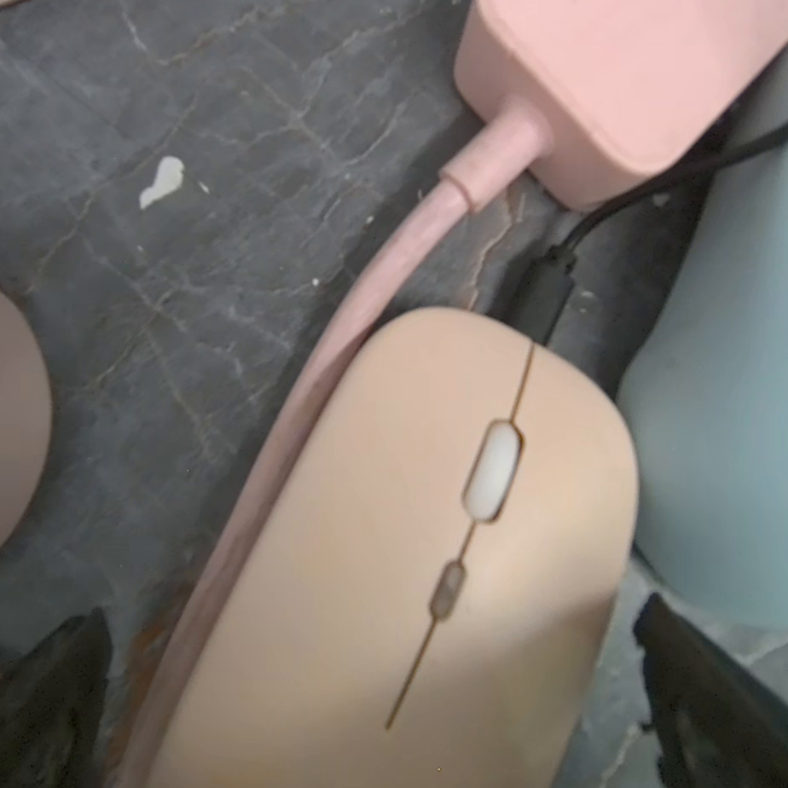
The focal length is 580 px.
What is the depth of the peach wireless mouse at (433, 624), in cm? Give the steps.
Physical span ≈ 5.6 cm
Endpoints: (253, 549), (588, 688)
Apparent span = √((588 - 253)² + (688 - 549)²) = 363 px
Distance from the camera = focal length · physical span / apparent span = 580 · 5.6 / 363 = 8.9 cm
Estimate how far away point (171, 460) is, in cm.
11.0
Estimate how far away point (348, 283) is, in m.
0.12
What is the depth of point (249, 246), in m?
0.12
